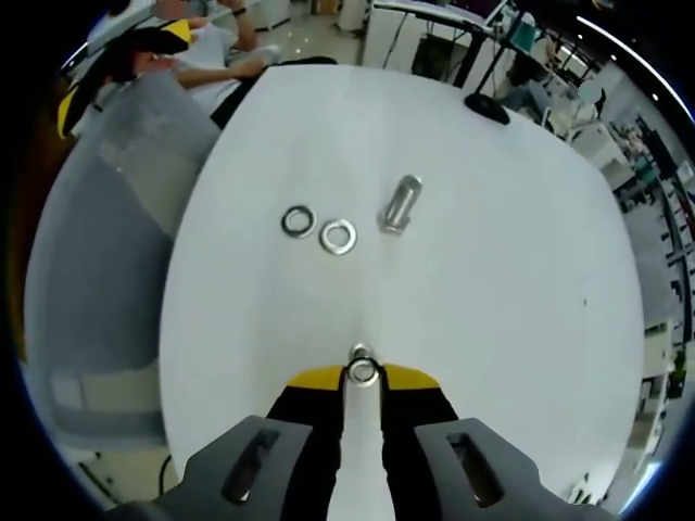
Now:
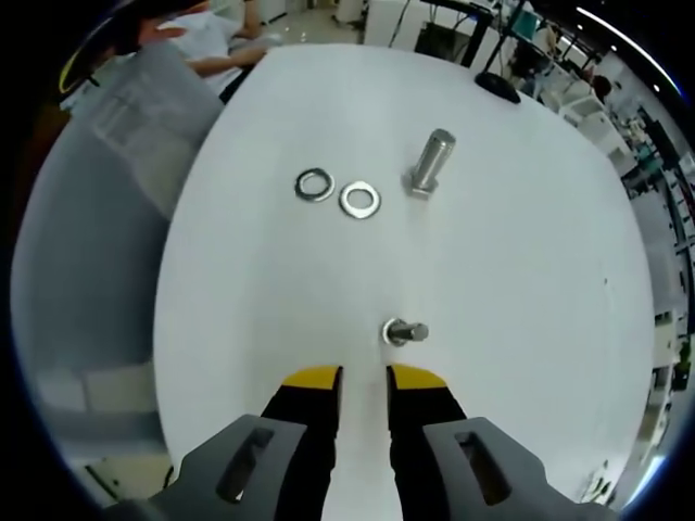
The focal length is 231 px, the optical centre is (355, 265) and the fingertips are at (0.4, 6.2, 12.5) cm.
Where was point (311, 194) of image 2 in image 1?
[295, 231]
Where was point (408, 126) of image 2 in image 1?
[389, 159]
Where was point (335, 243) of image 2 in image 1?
[315, 276]
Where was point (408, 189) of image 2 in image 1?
[382, 226]
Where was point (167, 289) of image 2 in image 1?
[173, 305]
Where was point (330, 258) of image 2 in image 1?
[311, 289]
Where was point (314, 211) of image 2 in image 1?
[298, 246]
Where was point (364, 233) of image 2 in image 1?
[341, 267]
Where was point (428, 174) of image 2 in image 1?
[400, 214]
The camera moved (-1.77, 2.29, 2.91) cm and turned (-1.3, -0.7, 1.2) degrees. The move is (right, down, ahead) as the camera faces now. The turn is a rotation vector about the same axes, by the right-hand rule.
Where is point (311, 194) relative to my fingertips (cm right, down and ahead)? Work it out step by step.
Same point in image 1: (295, 231)
Lens distortion: small
With the camera's turn undone = (295, 231) rotated by (1.3, 0.7, -1.2) degrees = (297, 227)
Shift in y = 227 - 194 = 33 px
Pixels from centre = 227 - 265 = -38 px
Depth = (focal length × move down - pixels from centre × move ahead) / shift = (231 × 2.29 - (-38) × 2.91) / 33 = (528.99 - (-110.58)) / 33 = 639.57 / 33 = 19.4 cm
Right of the camera ≈ -3.8 cm
Down from the camera ≈ -6.2 cm
Offset = (right, down, depth) - fingertips = (-3.8, -6.2, 19.4) - (0.4, 6.2, 12.5) = (-4.2, -12.4, 6.9) cm
Between the fingers? no
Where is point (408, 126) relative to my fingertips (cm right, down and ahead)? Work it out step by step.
Same point in image 1: (389, 159)
Lens distortion: too large to triangulate
Depth ≈ 22.4 cm
Right of the camera ≈ 6.1 cm
Down from the camera ≈ -15.9 cm
Offset = (right, down, depth) - fingertips = (6.1, -15.9, 22.4) - (0.4, 6.2, 12.5) = (5.7, -22.1, 9.9) cm
Between the fingers? no
